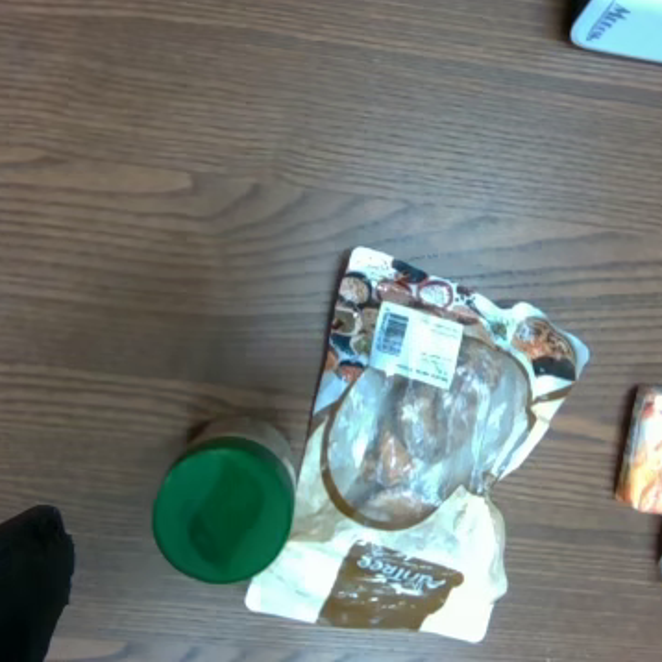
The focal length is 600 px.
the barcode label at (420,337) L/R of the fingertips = right
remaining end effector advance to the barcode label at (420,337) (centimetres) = 23.3
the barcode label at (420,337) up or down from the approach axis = down
